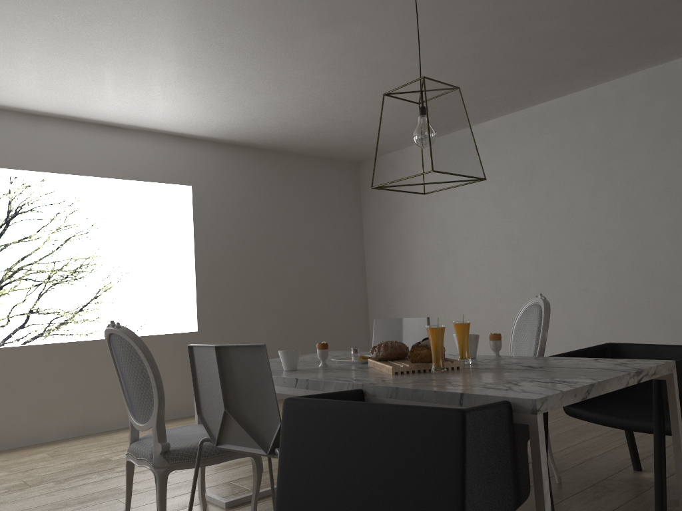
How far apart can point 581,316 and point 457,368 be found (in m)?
2.81

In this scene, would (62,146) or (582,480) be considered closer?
(582,480)

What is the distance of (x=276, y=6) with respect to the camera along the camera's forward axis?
9.91 feet

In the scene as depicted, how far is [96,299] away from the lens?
193 inches

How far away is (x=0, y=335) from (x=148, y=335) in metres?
1.06

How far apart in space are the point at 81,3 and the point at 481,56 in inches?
92.8

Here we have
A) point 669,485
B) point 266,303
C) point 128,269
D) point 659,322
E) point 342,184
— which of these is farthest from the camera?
point 342,184

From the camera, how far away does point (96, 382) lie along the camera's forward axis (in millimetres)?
4442

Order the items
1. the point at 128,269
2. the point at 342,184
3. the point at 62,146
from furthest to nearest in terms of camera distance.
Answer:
the point at 342,184 > the point at 128,269 > the point at 62,146

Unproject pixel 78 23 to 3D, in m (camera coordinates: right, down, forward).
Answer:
(-1.36, -1.20, 3.06)

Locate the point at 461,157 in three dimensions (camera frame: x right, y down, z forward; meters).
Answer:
(0.44, -0.35, 2.13)

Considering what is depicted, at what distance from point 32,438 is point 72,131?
89.3 inches

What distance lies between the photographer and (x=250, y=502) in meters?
2.59

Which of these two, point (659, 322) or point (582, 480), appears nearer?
point (582, 480)

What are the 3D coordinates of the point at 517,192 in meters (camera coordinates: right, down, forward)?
(1.49, -0.53, 4.98)

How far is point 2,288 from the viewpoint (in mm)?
4464

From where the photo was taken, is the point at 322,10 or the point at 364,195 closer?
the point at 322,10

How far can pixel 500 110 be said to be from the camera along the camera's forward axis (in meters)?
4.92

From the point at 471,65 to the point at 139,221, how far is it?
122 inches

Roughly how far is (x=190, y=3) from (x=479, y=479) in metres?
2.61

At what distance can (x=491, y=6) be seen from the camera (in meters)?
3.16

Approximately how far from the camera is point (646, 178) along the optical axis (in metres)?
4.19

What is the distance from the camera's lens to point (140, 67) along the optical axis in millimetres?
3650
